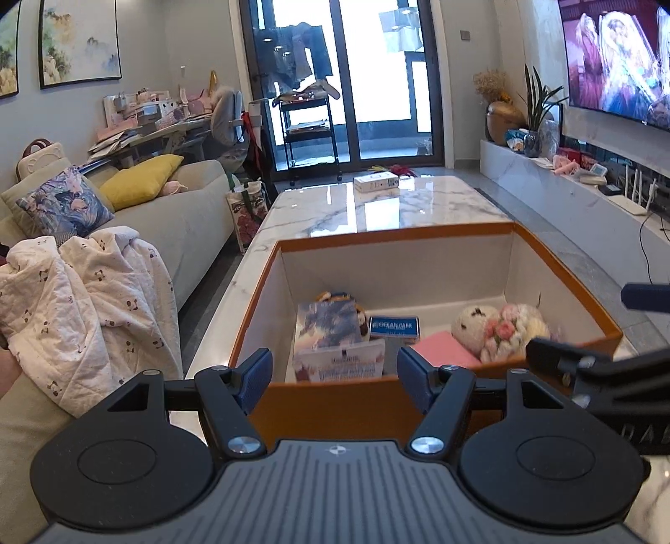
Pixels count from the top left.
[INFO] the spot at <475, 75> depth from viewpoint: 1.97 metres
[INFO] the spot at <570, 252> depth from viewpoint: 1.21 metres
[INFO] the spot at <142, 185> depth from viewpoint: 1.20 metres
[INFO] the spot at <449, 241> depth from viewpoint: 0.35 metres
[INFO] the spot at <149, 484> depth from viewpoint: 0.04 metres
[INFO] the spot at <255, 231> depth from viewpoint: 1.52 metres
[INFO] the spot at <475, 75> to the spot at <255, 231> straight line: 2.14 metres
